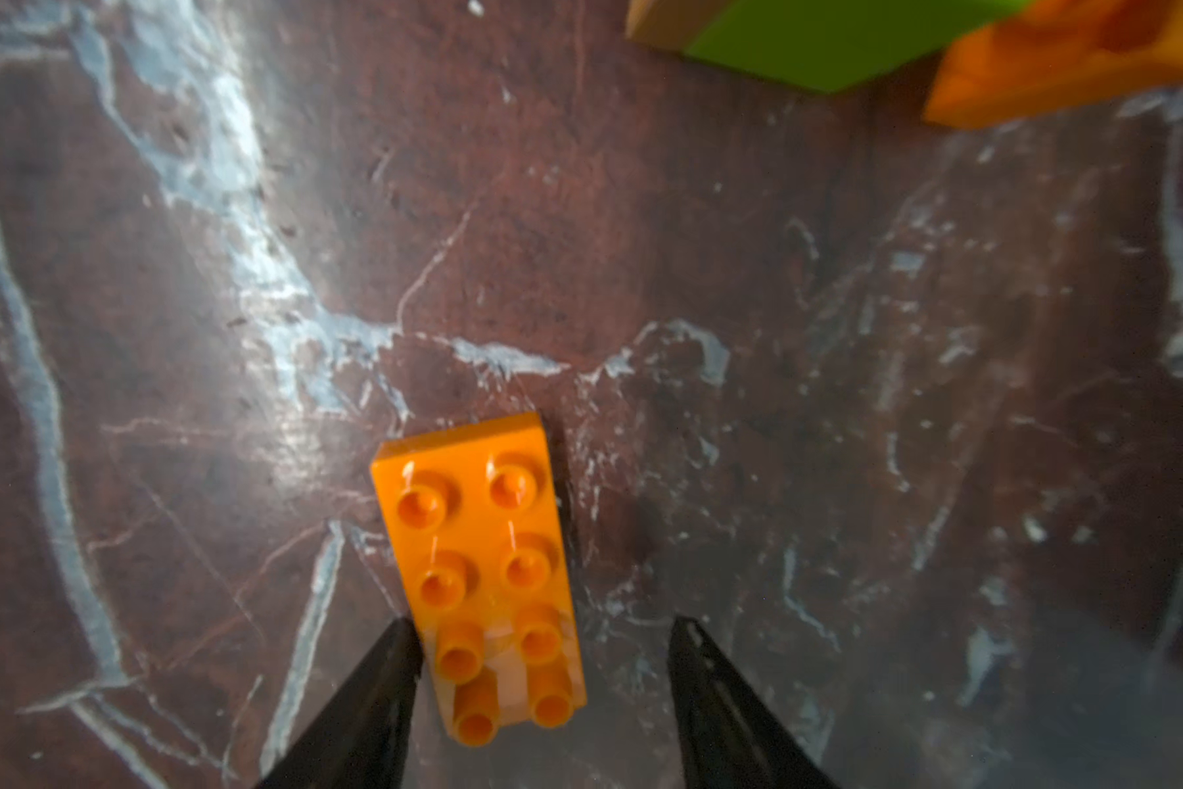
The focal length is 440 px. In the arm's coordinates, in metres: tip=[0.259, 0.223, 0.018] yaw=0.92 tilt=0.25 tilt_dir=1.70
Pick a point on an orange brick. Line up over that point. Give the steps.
Orange brick: pixel (481, 547)
Spot straight below the gripper: (544, 640)
Offset right in the image ≈ -0.012 m
Offset up in the image ≈ 0.025 m
Image right, in the arm's axes = (cos(yaw), sin(yaw)) = (cos(0.92), sin(0.92)) = (0.606, 0.796)
Image up, in the arm's axes = (-sin(yaw), cos(yaw)) = (-0.796, 0.606)
Move = offset right × image right + offset up × image up = -0.012 × (0.606, 0.796) + 0.025 × (-0.796, 0.606) = (-0.027, 0.006) m
Target = tip + move = (0.259, 0.223) + (-0.027, 0.006) = (0.232, 0.229) m
Distance to move = √((-0.027)² + 0.006²) = 0.028 m
Lined up to begin with (within 0.02 m)? 0.028 ≥ 0.02, so no
